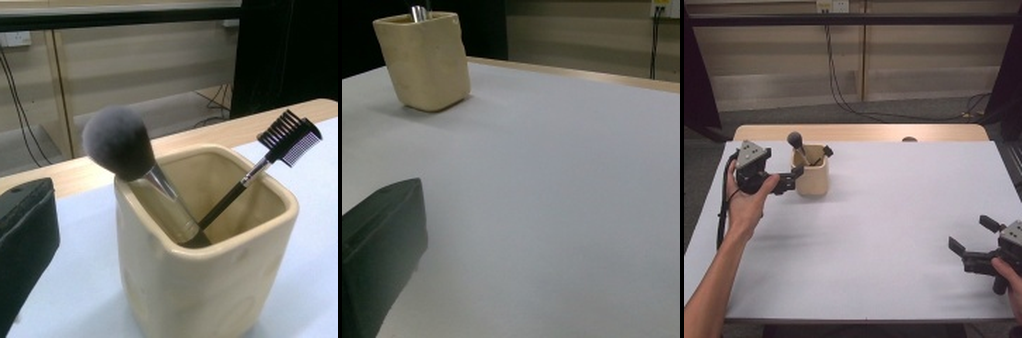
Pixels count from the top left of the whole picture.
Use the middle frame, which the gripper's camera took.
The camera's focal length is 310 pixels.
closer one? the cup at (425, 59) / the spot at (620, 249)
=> the spot at (620, 249)
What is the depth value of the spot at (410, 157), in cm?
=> approx. 31.9 centimeters
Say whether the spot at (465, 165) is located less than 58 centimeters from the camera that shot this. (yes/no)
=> yes
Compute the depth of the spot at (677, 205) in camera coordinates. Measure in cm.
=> approx. 21.1 centimeters
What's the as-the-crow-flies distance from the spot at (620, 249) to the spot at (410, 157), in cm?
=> approx. 22.4 centimeters
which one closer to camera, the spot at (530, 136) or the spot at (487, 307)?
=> the spot at (487, 307)
